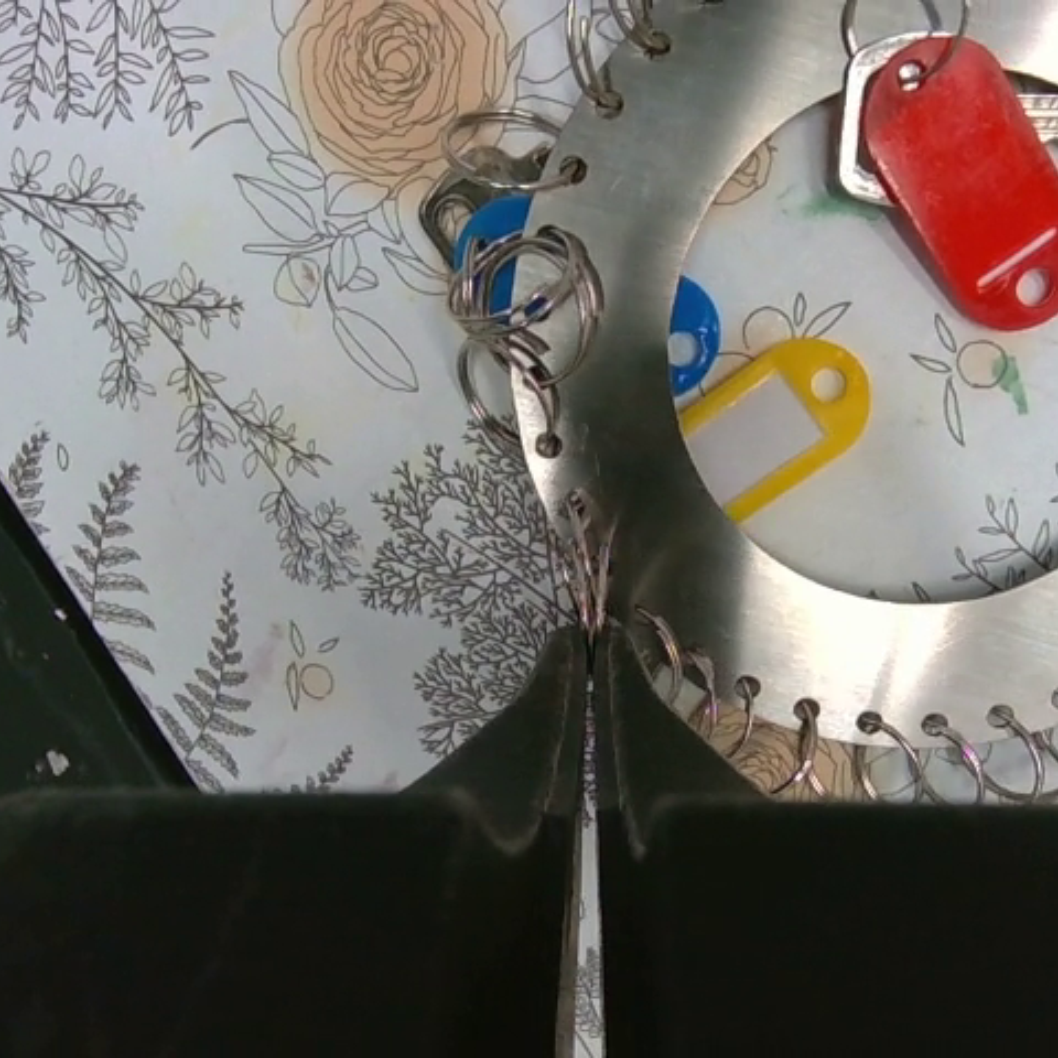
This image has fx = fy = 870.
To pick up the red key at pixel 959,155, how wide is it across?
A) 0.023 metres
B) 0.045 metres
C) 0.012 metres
A)
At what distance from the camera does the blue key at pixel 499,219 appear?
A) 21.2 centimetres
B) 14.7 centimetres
B)
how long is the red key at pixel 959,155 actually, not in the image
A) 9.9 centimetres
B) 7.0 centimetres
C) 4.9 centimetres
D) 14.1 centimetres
C)
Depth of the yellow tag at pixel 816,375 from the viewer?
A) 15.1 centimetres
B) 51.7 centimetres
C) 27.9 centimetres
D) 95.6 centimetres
A)
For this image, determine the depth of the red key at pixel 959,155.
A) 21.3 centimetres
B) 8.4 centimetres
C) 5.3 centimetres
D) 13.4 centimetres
D)
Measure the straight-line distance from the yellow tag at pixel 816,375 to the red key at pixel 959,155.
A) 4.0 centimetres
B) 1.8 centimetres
A)
